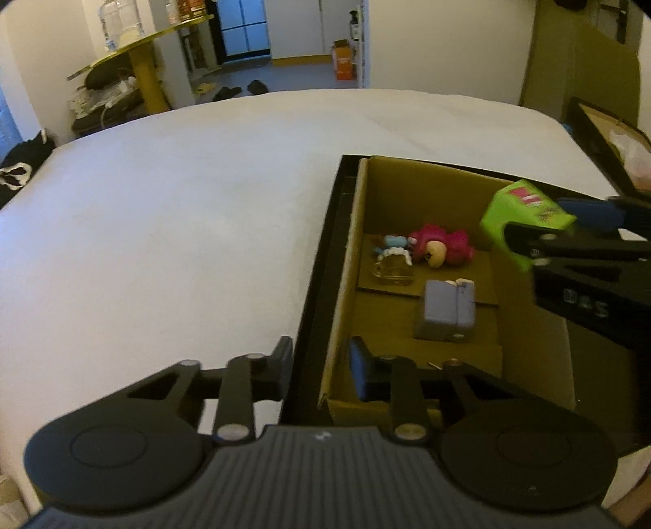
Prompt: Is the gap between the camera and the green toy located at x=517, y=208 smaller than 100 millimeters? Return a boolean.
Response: False

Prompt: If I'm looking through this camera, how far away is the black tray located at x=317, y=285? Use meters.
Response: 0.268 meters.

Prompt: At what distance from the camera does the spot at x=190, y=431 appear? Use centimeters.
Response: 5.6 centimeters.

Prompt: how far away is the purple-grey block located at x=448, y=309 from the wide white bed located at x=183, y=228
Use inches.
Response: 12.3 inches.

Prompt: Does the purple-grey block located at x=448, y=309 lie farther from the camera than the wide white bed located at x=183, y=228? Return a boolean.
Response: False

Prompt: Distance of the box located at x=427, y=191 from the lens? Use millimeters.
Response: 247 millimeters.

